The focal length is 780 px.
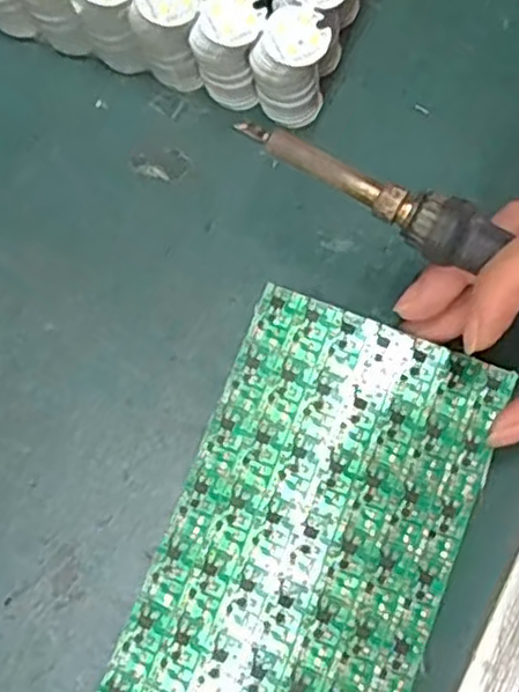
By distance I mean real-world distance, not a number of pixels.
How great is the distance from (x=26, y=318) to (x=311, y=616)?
0.521ft

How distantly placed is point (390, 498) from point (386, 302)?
7.9cm

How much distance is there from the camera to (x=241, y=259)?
1.058 ft

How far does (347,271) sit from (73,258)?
0.11 metres

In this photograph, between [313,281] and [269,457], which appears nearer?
[269,457]

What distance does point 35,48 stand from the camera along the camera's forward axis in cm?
34.3

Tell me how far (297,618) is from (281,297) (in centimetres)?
11.3

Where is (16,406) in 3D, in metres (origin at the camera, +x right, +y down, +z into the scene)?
(-0.093, 0.023, 0.313)

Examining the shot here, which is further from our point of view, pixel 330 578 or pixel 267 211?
pixel 267 211

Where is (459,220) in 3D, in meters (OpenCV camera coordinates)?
(0.065, -0.041, 0.248)

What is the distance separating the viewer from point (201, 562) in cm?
28.1

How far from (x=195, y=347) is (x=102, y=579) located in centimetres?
9.2

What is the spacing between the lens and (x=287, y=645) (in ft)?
0.89

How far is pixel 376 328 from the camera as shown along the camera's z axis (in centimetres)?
28.8

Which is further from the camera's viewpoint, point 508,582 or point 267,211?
point 267,211

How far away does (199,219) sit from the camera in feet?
1.07

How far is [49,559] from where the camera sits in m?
0.30

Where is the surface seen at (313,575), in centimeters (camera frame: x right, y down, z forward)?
(2.0, 7.9, 27.4)

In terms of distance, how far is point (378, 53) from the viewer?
33.7 cm

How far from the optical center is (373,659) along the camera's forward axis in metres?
0.27

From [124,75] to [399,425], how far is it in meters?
0.19
